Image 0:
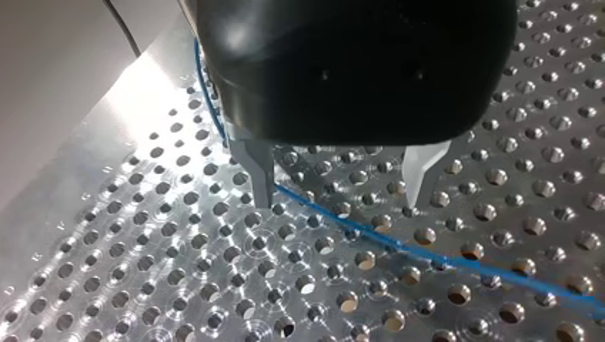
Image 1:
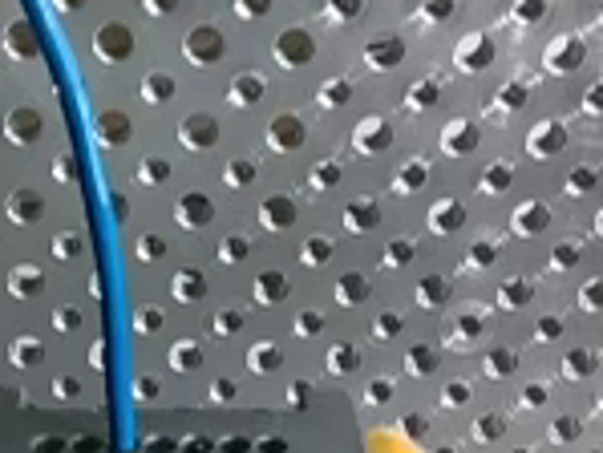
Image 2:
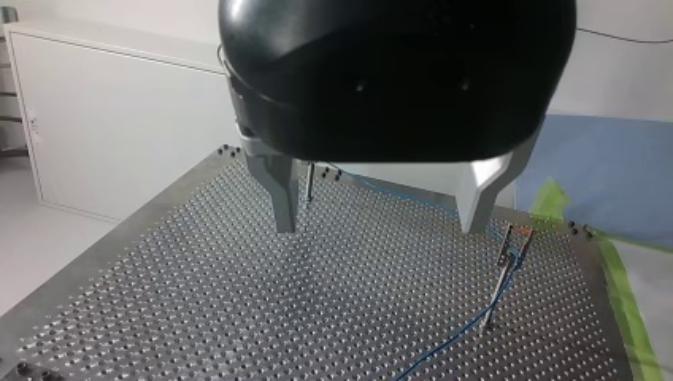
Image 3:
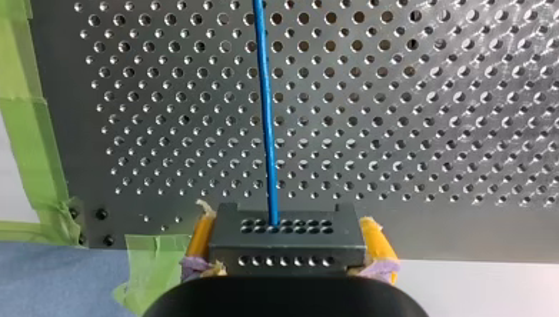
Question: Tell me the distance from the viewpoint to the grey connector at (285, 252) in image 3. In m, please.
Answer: 0.112m

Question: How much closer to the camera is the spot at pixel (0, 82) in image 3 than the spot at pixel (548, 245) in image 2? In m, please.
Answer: 0.554m

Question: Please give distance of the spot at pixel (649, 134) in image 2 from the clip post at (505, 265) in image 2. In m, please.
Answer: 0.933m

